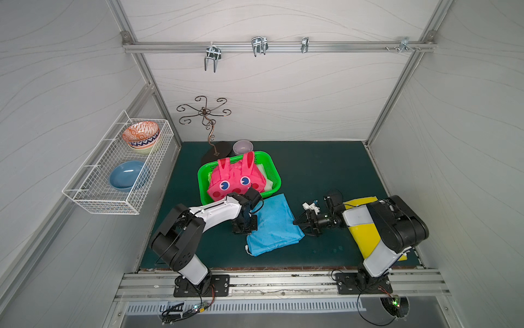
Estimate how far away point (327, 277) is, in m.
0.790
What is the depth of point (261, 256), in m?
0.824
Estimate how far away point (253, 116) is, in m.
1.128
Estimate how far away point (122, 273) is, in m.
0.777
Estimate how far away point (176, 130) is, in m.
1.174
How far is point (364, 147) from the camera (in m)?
1.231
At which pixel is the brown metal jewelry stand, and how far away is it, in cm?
(205, 113), 92.3 cm
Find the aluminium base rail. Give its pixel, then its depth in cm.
(135, 286), 76.4 cm
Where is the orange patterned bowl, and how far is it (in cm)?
(140, 135), 74.7 cm
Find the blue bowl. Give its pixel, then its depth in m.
(123, 175), 0.673 m
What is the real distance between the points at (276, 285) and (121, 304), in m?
0.560
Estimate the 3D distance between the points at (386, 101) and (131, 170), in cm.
120.7
